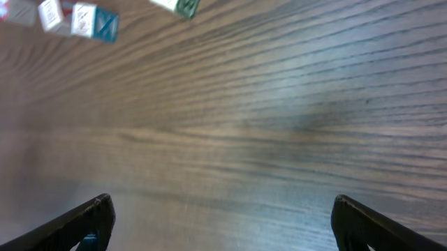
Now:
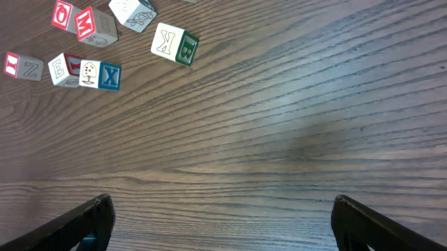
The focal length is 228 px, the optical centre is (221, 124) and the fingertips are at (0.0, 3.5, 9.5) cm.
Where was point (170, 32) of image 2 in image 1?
out of view
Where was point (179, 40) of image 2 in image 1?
out of view
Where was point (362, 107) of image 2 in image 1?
[373, 77]
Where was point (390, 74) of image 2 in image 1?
[409, 43]
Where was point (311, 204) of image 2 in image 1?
[304, 174]
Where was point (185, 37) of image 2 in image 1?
out of view
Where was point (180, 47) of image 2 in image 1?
out of view
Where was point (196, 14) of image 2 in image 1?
out of view
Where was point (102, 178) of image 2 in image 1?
[96, 134]
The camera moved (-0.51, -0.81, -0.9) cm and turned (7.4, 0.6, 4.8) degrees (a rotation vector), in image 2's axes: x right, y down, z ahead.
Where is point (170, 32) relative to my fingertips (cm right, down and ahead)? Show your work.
In image 1: out of view, so can't triangulate
Estimated depth ≈ 20.7 cm
Right of the camera = (x - centre x) · depth / focal length = (170 - 221) · 20.7 / 228 = -4.6 cm
Down from the camera = (y - centre y) · depth / focal length = (32 - 124) · 20.7 / 228 = -8.4 cm
Offset = (right, down, depth) - fingertips = (-4.6, -8.4, 20.7) - (0.0, 3.5, 9.5) = (-4.6, -11.9, 11.2) cm
Between the fingers? no
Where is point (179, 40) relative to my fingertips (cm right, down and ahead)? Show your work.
In image 1: out of view, so can't triangulate
Estimated depth ≈ 20.4 cm
Right of the camera = (x - centre x) · depth / focal length = (179 - 221) · 20.4 / 228 = -3.8 cm
Down from the camera = (y - centre y) · depth / focal length = (40 - 124) · 20.4 / 228 = -7.5 cm
Offset = (right, down, depth) - fingertips = (-3.8, -7.5, 20.4) - (0.0, 3.5, 9.5) = (-3.8, -11.0, 10.9) cm
Between the fingers? no
